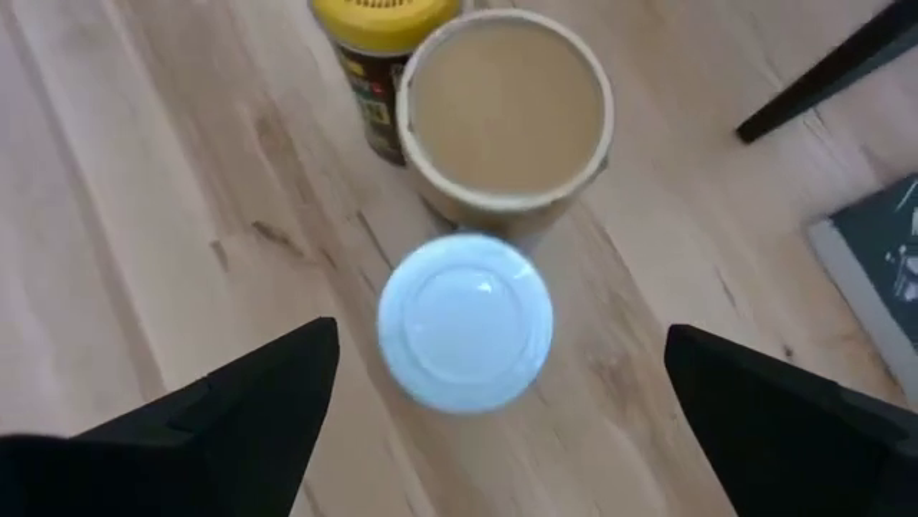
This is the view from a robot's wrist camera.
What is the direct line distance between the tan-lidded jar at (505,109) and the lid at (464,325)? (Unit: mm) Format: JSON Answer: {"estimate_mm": 58}
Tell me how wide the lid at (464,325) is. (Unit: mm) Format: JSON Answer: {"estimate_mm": 44}
